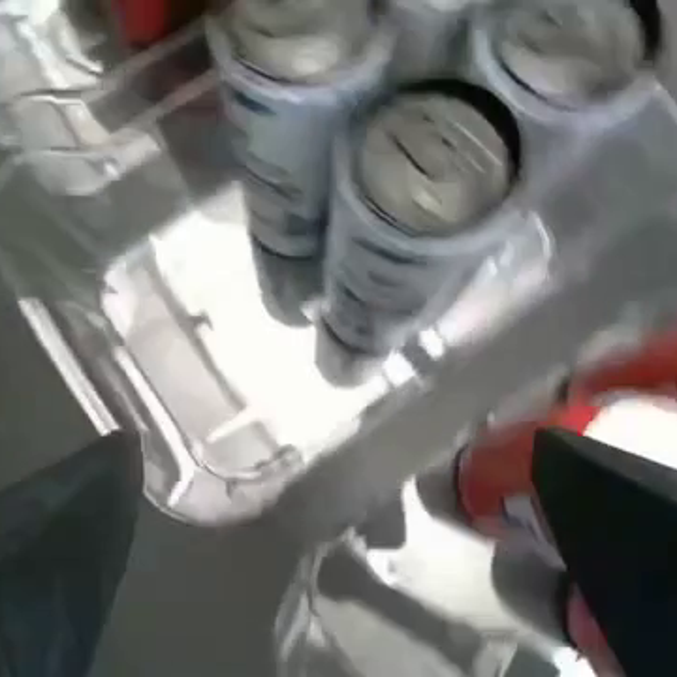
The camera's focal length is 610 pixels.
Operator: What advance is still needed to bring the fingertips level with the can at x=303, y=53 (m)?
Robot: 0.111 metres
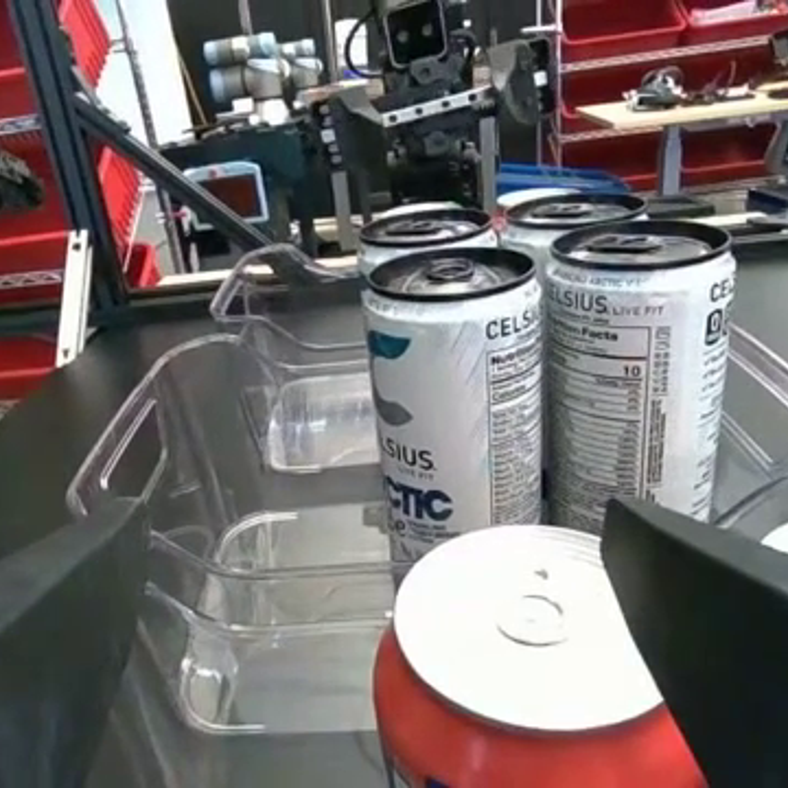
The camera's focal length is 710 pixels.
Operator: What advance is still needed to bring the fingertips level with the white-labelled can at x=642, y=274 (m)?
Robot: 0.112 metres
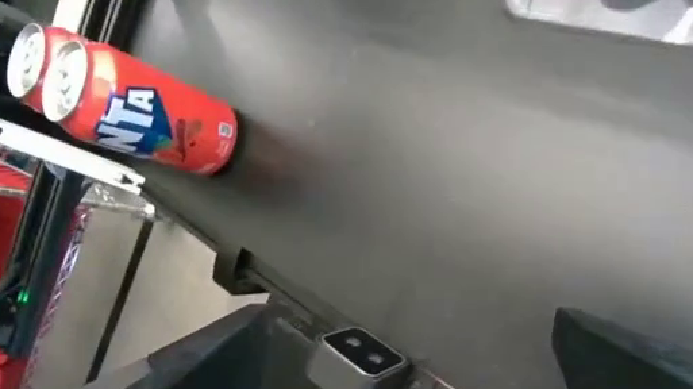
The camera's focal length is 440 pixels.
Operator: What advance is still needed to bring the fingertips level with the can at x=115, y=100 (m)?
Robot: 0.199 metres
